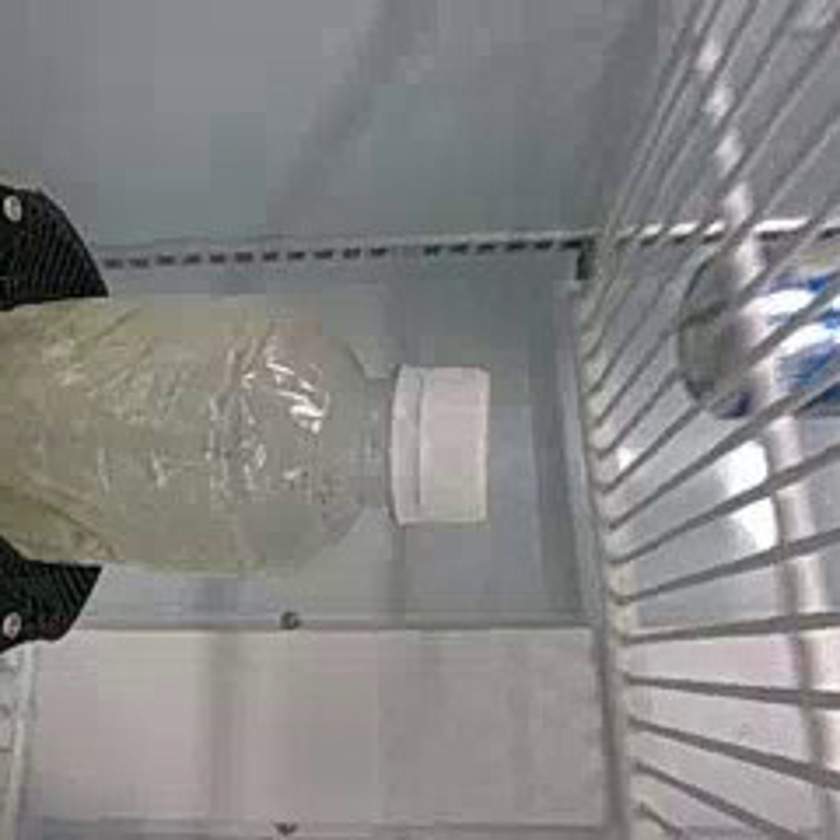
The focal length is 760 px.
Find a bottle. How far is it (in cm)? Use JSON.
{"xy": [169, 432], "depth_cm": 13.7}
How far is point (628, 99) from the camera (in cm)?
29.2
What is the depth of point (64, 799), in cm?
34.8
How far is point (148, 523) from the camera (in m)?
0.14
